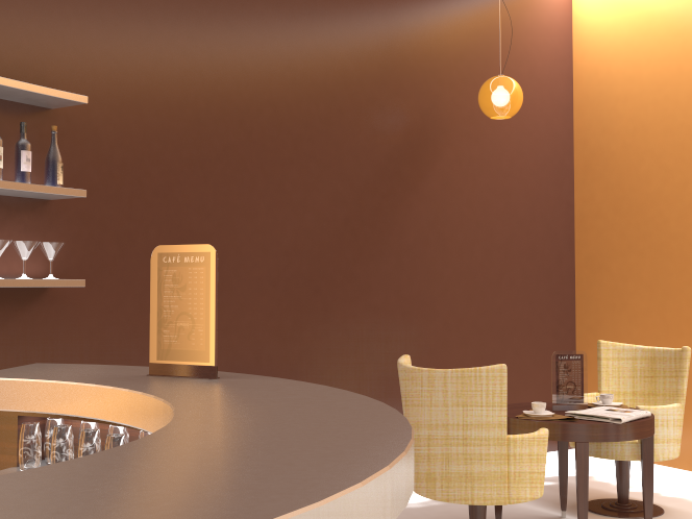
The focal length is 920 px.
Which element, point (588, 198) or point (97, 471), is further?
point (588, 198)

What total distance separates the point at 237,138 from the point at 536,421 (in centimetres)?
234

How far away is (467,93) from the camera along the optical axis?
676 centimetres

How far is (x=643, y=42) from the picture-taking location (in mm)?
6803

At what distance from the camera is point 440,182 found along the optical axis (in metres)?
6.58

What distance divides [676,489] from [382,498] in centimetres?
546

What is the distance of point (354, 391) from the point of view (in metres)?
6.07

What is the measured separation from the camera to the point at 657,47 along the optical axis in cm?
670

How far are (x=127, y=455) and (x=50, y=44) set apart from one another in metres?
3.39

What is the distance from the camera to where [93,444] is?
2.65m

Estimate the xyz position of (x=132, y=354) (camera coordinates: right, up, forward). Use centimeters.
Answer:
(-113, -50, 488)

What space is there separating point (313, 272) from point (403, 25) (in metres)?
1.90

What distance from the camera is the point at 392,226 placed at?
20.7ft

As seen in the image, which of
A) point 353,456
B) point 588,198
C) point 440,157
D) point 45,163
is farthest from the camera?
point 588,198

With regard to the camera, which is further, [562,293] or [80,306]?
[562,293]

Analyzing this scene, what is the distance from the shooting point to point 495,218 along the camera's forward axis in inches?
271

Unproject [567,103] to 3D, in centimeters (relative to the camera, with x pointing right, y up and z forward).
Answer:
(176, 124, 734)

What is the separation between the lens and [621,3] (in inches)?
275

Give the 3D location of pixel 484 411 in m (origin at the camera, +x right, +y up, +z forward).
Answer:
(0.64, -0.71, 4.34)

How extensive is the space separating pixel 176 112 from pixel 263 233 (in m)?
0.92

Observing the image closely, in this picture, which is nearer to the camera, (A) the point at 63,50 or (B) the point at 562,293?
(A) the point at 63,50

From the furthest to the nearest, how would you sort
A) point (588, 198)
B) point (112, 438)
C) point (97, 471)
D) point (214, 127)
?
point (588, 198) > point (214, 127) > point (112, 438) > point (97, 471)

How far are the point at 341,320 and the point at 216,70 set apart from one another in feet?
5.87
